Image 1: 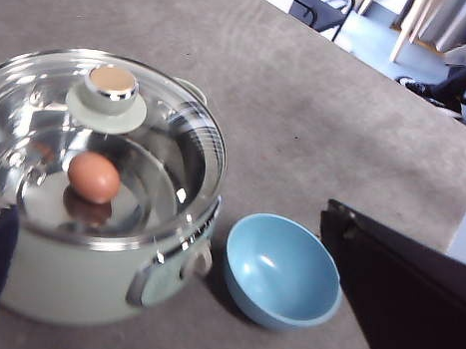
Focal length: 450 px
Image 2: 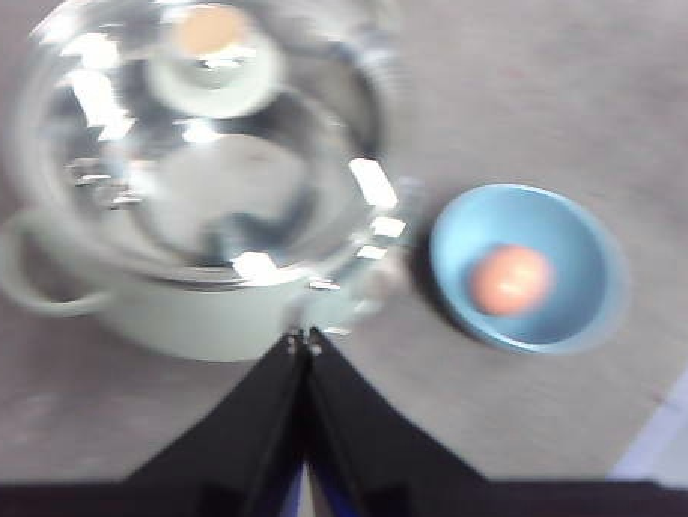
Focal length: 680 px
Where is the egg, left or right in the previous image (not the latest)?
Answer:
Left.
